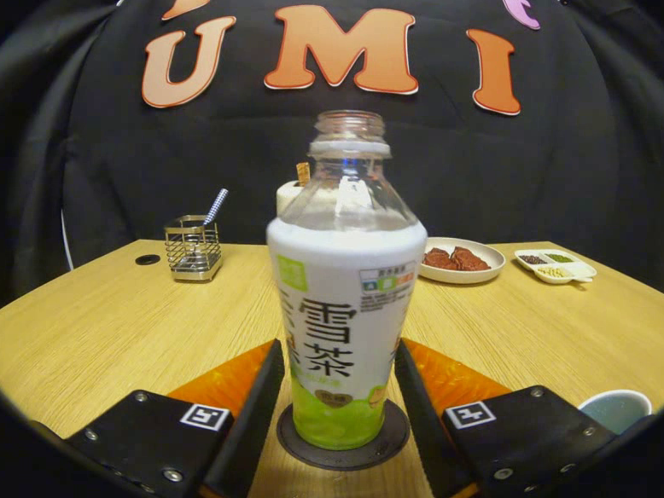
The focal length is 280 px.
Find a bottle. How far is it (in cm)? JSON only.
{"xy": [346, 286], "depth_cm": 8.3}
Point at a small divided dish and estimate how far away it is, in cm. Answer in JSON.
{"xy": [555, 266], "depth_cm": 39.2}
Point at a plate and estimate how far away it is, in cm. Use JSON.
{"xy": [463, 278], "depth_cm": 36.0}
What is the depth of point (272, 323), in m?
0.274
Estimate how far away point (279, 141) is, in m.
0.541
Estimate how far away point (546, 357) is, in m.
0.191
